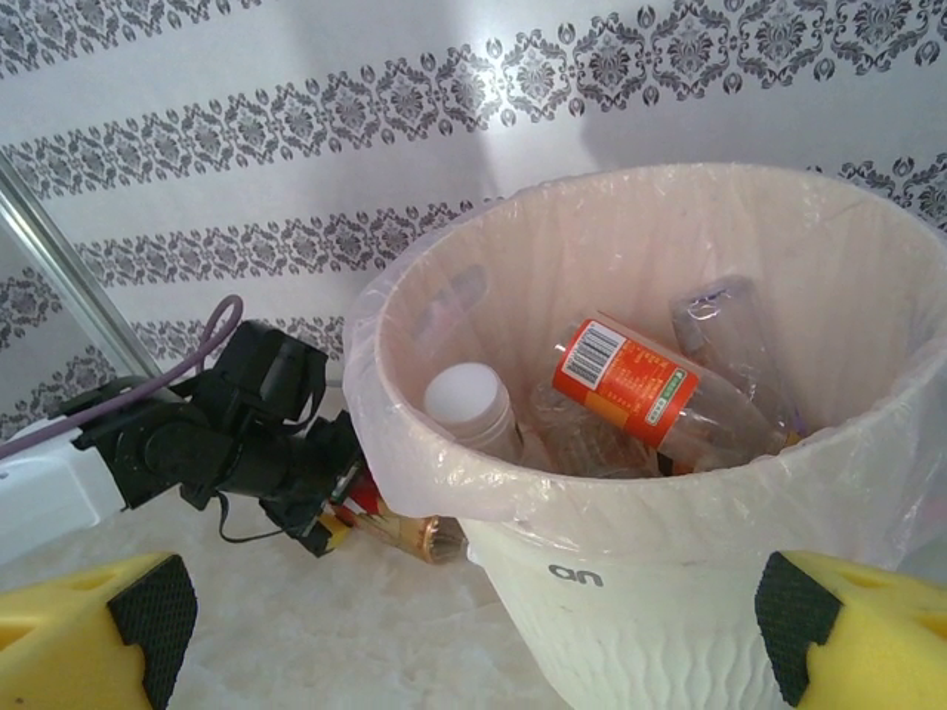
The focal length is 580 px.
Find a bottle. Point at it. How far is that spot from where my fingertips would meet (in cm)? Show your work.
Where the fingertips would meet: pixel (477, 581), depth ≈ 9.3 cm
Bottle: pixel (639, 385), depth ≈ 33.7 cm
Forward = object depth − fingertip depth = 33.7 − 9.3 = 24.4 cm
Right of the fingertips ≈ 9.5 cm
Down from the fingertips ≈ -2.1 cm
Total distance = √(forward² + right² + down²) = √(24.4² + 9.5² + (-2.1)²) = 26.3 cm
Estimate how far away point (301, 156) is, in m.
0.590
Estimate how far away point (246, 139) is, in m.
0.598
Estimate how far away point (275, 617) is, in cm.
52.9
